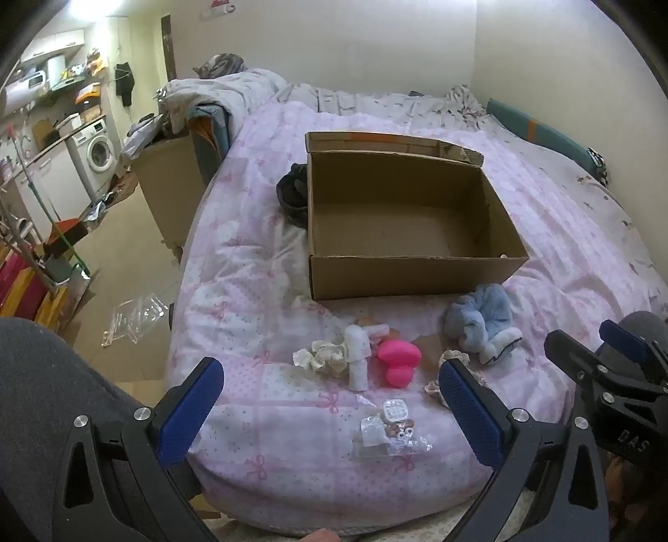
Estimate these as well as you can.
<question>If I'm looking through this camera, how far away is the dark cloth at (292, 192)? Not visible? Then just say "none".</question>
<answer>Approximately 16.7 inches</answer>
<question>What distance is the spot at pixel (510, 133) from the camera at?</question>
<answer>Approximately 39.4 inches</answer>
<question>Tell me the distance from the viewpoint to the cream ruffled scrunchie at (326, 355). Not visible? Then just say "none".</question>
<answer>Approximately 9.2 inches</answer>
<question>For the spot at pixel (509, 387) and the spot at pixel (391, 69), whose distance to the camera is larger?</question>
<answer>The spot at pixel (391, 69)</answer>
